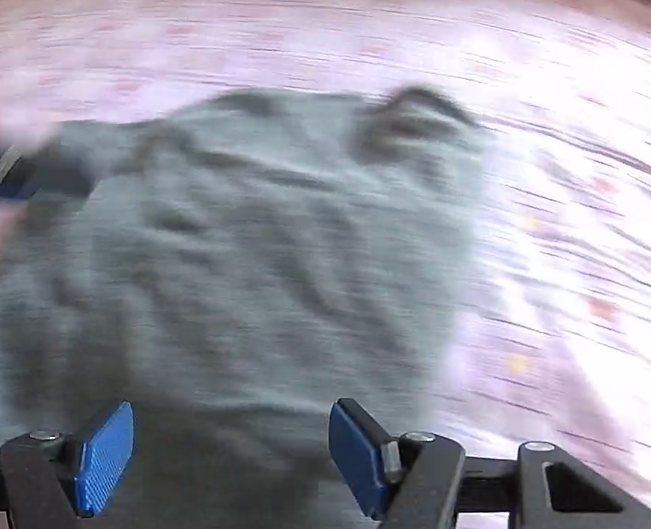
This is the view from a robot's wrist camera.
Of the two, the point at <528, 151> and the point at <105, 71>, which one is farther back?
The point at <105, 71>

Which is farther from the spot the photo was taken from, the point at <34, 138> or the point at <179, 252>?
The point at <34, 138>

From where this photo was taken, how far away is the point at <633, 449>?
20.5 cm

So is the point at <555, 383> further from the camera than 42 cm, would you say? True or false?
False

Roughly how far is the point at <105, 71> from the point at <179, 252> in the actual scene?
24.6 cm

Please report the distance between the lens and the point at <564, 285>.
25.3 cm

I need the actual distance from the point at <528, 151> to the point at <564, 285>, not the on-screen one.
9.2 cm

